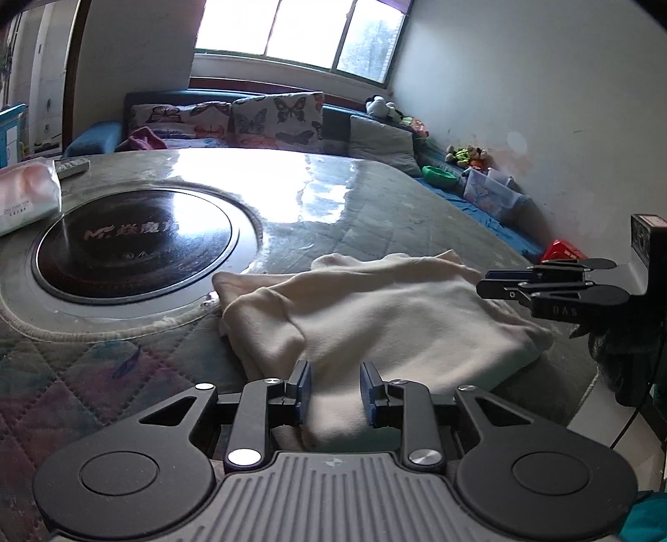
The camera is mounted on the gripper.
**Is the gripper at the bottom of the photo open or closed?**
The gripper is open, with a gap between its two fingers.

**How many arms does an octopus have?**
An octopus has eight arms.

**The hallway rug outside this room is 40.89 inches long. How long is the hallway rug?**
The hallway rug is 40.89 inches long.

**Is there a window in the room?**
Yes, there is a window on the far side of the room.

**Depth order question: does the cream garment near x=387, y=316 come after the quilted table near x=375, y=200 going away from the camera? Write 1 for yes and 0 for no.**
0

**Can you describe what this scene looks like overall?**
A black gripper faces a crumpled cream cloth on a table with a quilted-pattern cover and a round black panel set into it. Another black gripper reaches in from the right. Behind the table are a blue sofa with patterned cushions, some toys and a bright window.

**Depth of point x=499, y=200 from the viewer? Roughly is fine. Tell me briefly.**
Somewhere near 72 inches.

